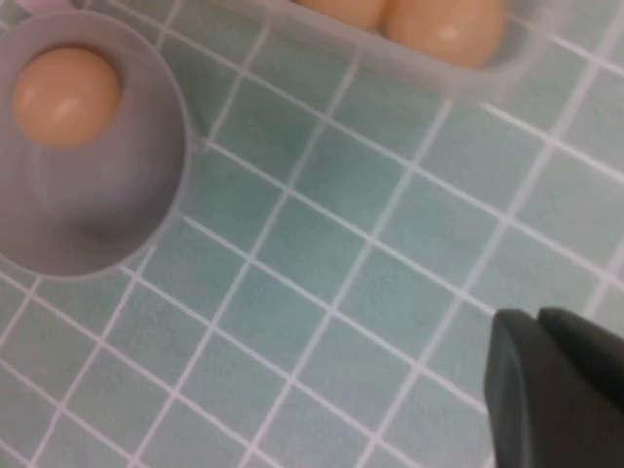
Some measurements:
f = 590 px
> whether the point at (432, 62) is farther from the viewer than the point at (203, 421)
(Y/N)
N
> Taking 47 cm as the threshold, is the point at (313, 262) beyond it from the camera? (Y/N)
N
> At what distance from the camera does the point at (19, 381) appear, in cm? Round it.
33 cm
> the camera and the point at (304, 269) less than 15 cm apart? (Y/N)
N
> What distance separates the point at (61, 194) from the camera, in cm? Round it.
32 cm
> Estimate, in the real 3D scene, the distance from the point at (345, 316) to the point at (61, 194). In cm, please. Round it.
16 cm
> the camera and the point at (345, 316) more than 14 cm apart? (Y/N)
Y
